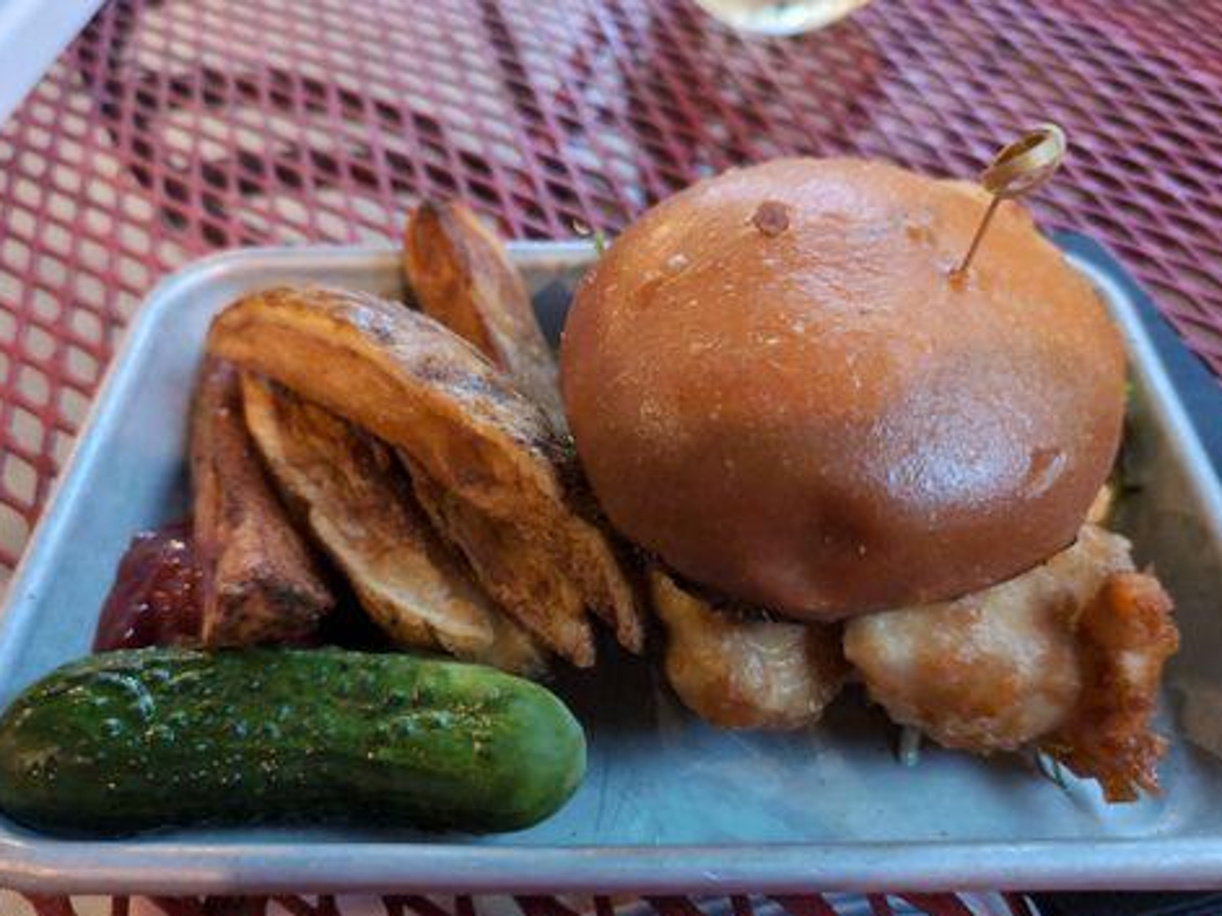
Checking: how far is the green pickle from my camera right now?
A. 0.299 m
B. 0.654 m
A.

Checking: how far is the ketchup from my camera right now?
A. 0.201 m
B. 0.336 m
B.

Checking: how far is the wooden skewer from my camera right now?
A. 0.142 m
B. 0.071 m
C. 0.284 m
D. 0.568 m
C.

Checking: how far is the glossy bun crust from my camera right now?
A. 0.294 m
B. 0.085 m
C. 0.045 m
D. 0.158 m
A.

Checking: how far is the point at column 898, row 260 from my camera right now?
A. 0.305 m
B. 0.164 m
A.

Checking: how far is the point at column 1085, row 686 from my camera right now?
A. 0.166 m
B. 0.322 m
C. 1.205 m
D. 0.623 m
B.

How far does the point at column 131, row 408 lie from the point of view of this shot?
A. 0.242 m
B. 0.367 m
C. 0.159 m
B.

